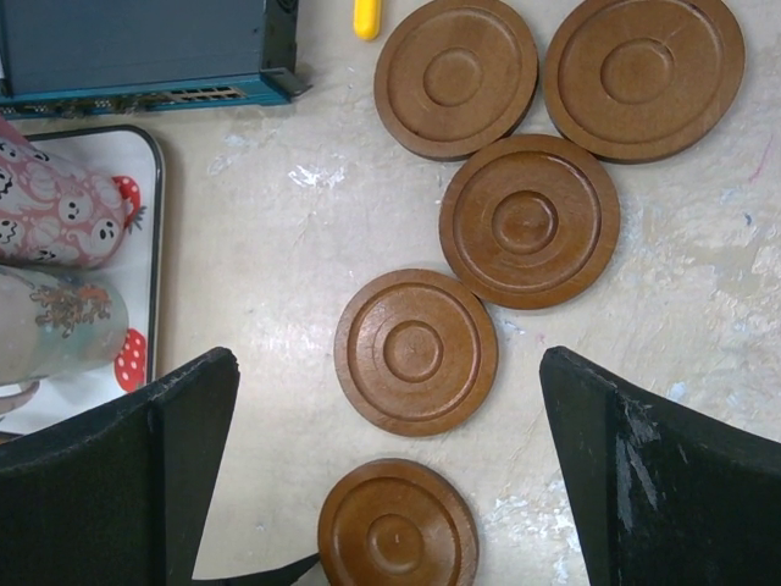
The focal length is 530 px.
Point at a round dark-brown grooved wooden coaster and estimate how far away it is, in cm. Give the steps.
Position in the image: (397, 519)
Edges: (320, 522), (474, 522)
Size in pixels = 474 − 320 = 154 px
Physical size ≈ 10.6 cm
Depth = focal length × physical size ÷ size in pixels = 530 × 10.6 ÷ 154 = 36.5 cm
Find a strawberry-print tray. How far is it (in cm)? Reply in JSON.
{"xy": [116, 149], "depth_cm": 43.7}
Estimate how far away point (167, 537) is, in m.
0.103
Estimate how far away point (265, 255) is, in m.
0.398
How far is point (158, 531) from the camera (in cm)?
9.9
